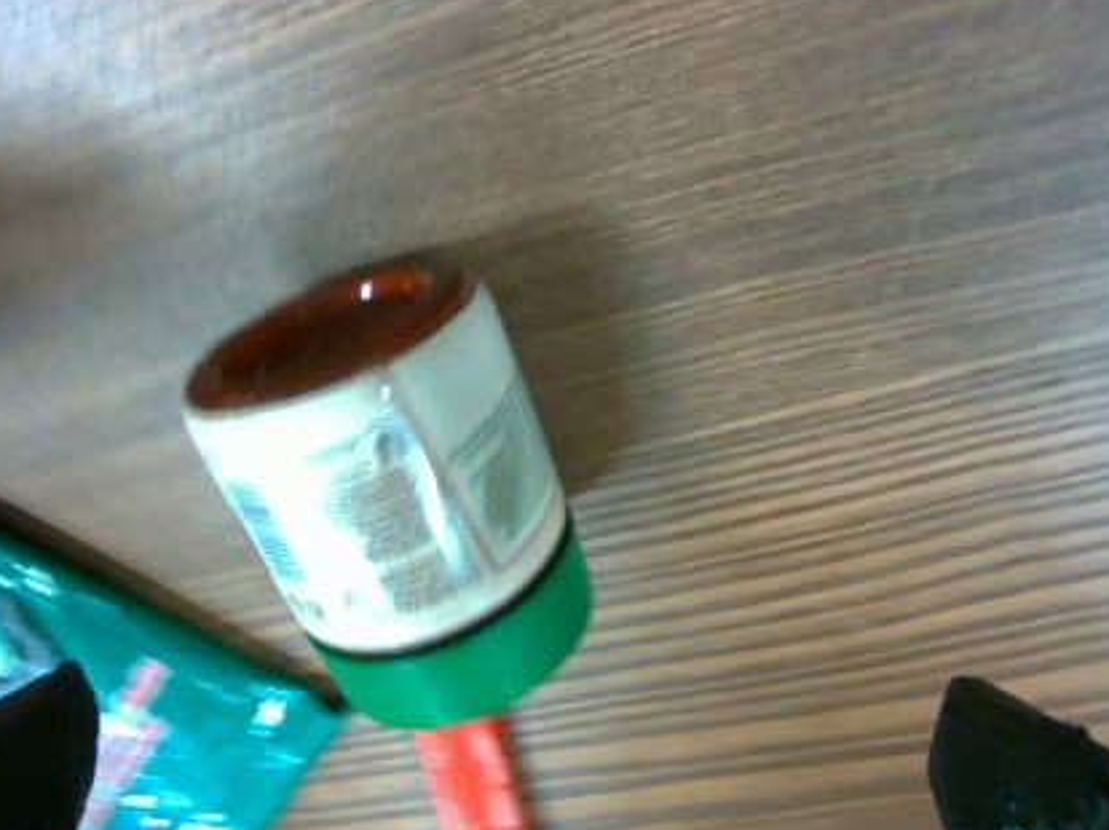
Facing the same way as the lens, would the green-lidded jar be off to your left or right?
Answer: left
If the camera pans steadily, which direction, right or left, keeps the green-lidded jar in view the longest?
Answer: left
If y grows downward from the top of the photo, does the green lid have a bigger y than the green-lidded jar?
Answer: yes
To crop the green-lidded jar out of the photo while keeping the green lid, which edge should you trim from: top or bottom?
Answer: top
